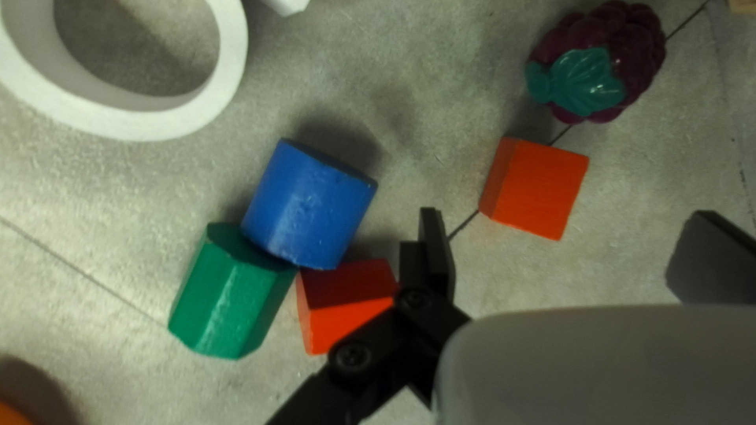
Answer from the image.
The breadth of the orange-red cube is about 4 cm.
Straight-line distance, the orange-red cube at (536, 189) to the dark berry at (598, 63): 6 cm.
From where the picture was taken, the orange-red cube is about 19 cm away.
